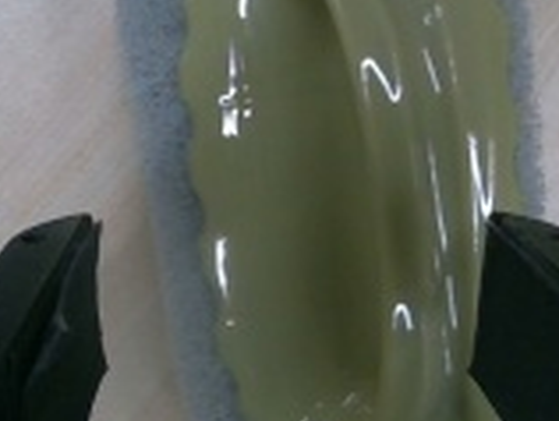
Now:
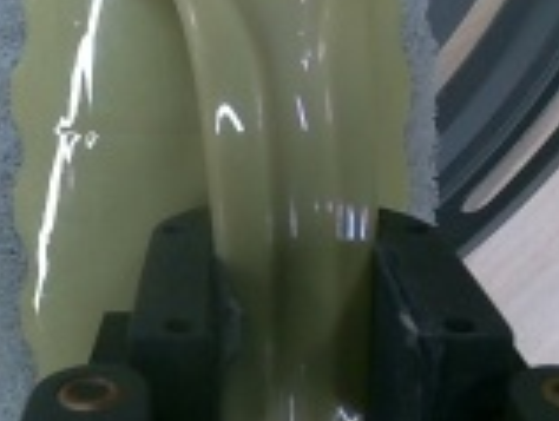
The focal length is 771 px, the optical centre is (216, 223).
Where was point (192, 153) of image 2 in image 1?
moved
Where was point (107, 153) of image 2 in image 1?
moved
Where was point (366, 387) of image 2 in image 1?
moved
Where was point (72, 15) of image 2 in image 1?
moved
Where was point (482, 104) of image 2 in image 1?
out of view
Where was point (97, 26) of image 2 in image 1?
moved
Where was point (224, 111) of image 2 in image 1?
moved
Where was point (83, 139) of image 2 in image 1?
moved
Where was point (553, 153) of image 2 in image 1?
out of view
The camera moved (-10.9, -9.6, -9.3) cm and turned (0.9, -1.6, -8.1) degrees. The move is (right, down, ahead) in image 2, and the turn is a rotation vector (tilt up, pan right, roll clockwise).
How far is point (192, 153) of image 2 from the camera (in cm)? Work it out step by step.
Match in image 1: it moved, so can't triangulate
Estimated depth ≈ 10.6 cm
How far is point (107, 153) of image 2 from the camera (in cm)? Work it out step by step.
Match in image 1: it moved, so can't triangulate
Estimated depth ≈ 10.6 cm
